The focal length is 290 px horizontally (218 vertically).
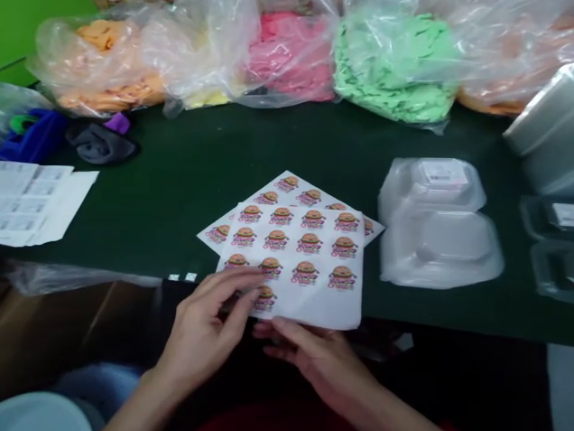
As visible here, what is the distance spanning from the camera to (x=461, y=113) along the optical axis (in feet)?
1.72

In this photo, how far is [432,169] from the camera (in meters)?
0.31

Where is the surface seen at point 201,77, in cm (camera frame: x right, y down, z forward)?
(-15.8, -33.7, 48.0)

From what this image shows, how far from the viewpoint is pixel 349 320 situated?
0.37 meters

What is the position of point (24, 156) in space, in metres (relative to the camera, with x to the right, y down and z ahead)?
(-0.498, -0.148, 0.511)

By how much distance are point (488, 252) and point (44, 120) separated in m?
0.74

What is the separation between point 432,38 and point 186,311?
2.004 feet

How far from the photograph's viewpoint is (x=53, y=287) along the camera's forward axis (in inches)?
25.09

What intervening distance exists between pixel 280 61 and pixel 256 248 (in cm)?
41.5

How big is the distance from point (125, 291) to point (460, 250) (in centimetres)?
93.9

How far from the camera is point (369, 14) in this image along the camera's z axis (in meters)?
0.38

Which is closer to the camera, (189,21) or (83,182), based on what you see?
(83,182)

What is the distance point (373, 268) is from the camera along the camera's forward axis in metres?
0.40

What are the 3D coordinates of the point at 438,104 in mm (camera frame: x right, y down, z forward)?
(256, -248, 459)

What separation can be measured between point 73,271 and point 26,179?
1.011ft

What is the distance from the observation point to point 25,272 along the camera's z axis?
0.65 m

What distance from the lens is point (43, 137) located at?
1.679 ft

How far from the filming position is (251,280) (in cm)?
34.9

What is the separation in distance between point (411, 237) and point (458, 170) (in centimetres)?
10.9
